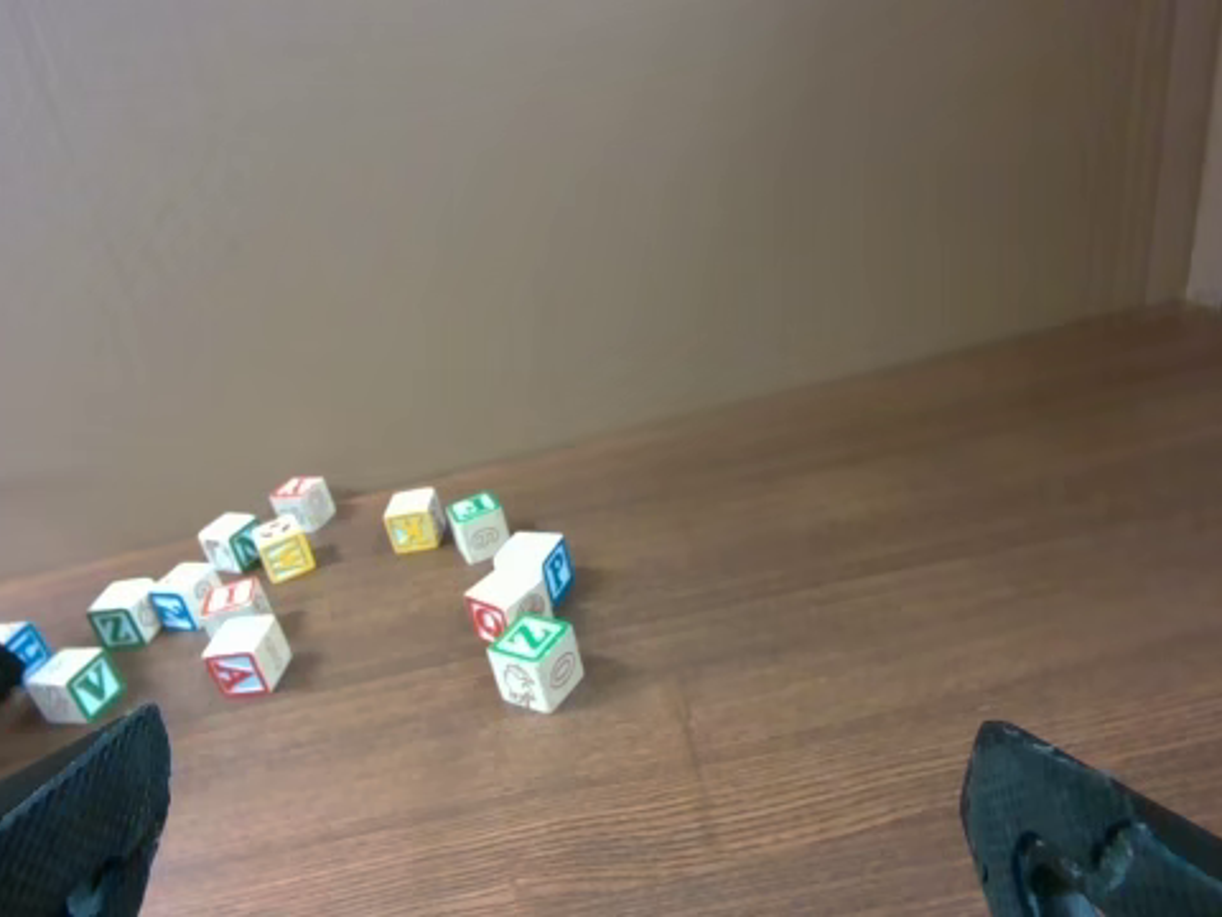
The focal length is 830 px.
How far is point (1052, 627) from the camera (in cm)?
36.1
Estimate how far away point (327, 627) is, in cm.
48.3
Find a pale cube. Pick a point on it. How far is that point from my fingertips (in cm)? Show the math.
Where the fingertips would meet: at (565, 759), depth ≈ 9.5 cm
Pale cube: at (538, 671), depth ≈ 37.1 cm
Ahead = object depth - fingertip depth = 37.1 - 9.5 = 27.6 cm
Right of the fingertips ≈ -1.3 cm
Down from the fingertips ≈ 6.2 cm
Distance = √(ahead² + right² + down²) = √(27.6² + (-1.3)² + 6.2²) = 28.3 cm
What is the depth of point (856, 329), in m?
0.636
